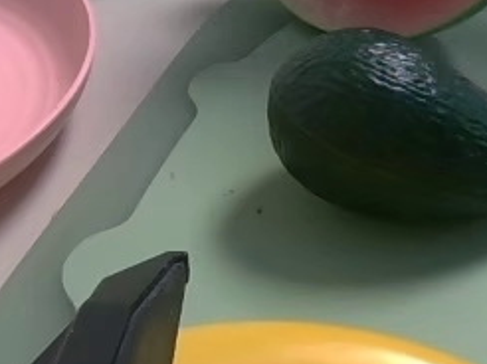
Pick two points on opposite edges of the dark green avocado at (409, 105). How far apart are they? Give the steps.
Physical size ~ 5.5 cm
Opposite edges: (409, 40), (409, 218)
Apparent size = 218 - 40 = 178 px
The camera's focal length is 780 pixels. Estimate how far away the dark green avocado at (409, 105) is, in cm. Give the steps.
Depth = focal length * physical size / apparent size = 780 * 5.5 / 178 = 24.1 cm
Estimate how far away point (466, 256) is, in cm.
25.9
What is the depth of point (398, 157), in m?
0.233
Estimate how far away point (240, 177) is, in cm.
27.6
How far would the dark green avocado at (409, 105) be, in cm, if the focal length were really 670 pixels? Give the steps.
Depth = focal length * physical size / apparent size = 670 * 5.5 / 178 = 20.7 cm
